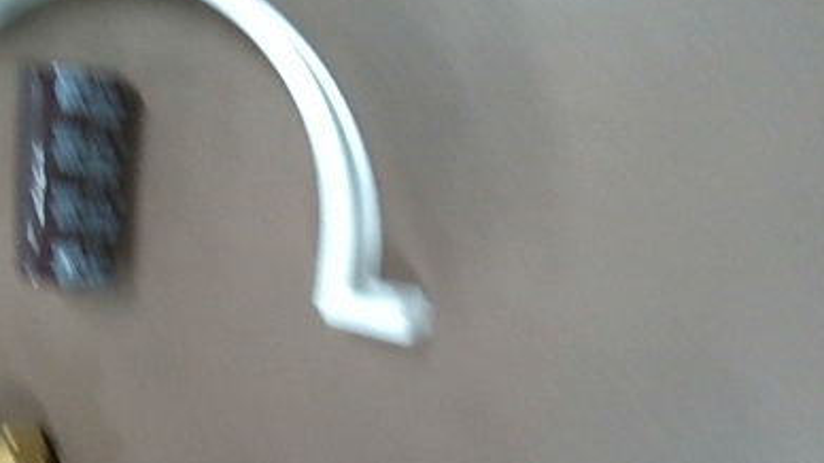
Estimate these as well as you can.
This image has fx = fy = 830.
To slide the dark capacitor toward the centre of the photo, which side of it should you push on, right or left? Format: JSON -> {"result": "left"}
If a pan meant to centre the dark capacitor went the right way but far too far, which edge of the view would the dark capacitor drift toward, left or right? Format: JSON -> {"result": "right"}
